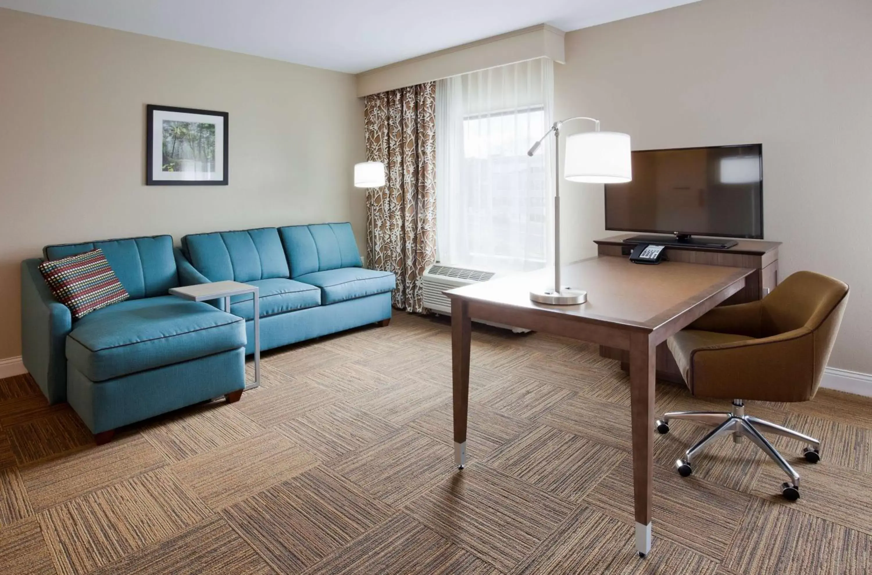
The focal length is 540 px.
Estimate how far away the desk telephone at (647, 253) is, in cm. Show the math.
Edge pixels: (630, 253), (664, 255)
Physical span across the line of sight ~ 20.4 cm
Apparent span = sqrt((664 - 630)**2 + (255 - 253)**2) = 34 px
Distance = focal length * physical span / apparent span = 540 * 20.4 / 34 = 324.0 cm
